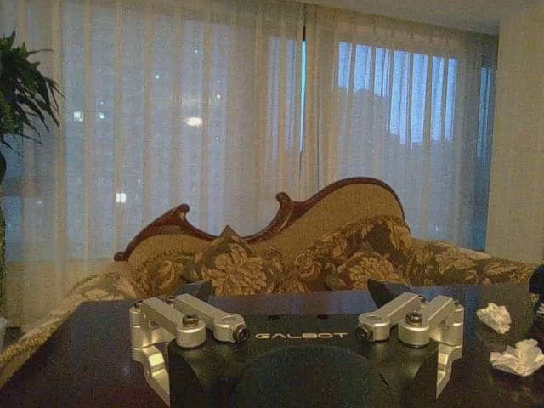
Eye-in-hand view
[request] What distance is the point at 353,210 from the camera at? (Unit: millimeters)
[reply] 1976 millimeters
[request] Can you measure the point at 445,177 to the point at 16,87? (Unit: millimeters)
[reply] 3033 millimeters
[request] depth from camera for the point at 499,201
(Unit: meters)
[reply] 2.363 meters
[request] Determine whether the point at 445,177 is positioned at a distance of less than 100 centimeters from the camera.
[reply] no
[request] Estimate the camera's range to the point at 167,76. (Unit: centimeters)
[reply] 233.8 centimeters
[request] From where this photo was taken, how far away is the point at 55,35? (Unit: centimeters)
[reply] 213.7 centimeters
